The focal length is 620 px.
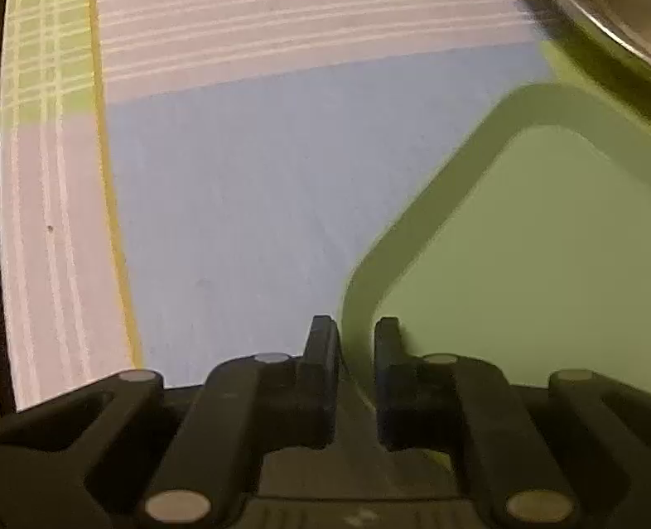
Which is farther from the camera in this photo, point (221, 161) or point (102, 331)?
point (221, 161)

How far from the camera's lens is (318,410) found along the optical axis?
102mm

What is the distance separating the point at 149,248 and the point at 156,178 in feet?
0.08

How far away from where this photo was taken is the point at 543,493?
0.06 metres

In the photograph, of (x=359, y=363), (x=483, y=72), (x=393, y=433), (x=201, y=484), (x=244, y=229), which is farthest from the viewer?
(x=483, y=72)

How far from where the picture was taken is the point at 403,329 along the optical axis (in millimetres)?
182

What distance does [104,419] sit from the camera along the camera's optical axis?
83 mm

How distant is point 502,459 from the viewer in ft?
0.24

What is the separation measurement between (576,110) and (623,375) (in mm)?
100

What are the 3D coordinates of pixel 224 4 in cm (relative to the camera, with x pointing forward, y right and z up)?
(23.2, -4.2, 10.4)

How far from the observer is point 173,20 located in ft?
0.74

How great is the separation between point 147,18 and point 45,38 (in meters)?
0.04

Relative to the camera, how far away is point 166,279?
18.9 cm

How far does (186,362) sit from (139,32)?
0.13 metres

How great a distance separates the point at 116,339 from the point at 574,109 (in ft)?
0.59

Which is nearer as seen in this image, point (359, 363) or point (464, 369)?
point (464, 369)

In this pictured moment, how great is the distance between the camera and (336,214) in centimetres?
20.2

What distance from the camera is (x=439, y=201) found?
19.6 centimetres

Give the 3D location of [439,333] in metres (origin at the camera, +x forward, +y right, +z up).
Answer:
(0.182, 0.034, -0.021)

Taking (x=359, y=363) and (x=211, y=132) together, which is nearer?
(x=359, y=363)

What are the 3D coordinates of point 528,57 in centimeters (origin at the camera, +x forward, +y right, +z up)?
(23.3, 8.3, 8.4)

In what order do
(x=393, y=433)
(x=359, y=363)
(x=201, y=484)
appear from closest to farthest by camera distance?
(x=201, y=484) → (x=393, y=433) → (x=359, y=363)

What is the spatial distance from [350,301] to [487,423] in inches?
3.90
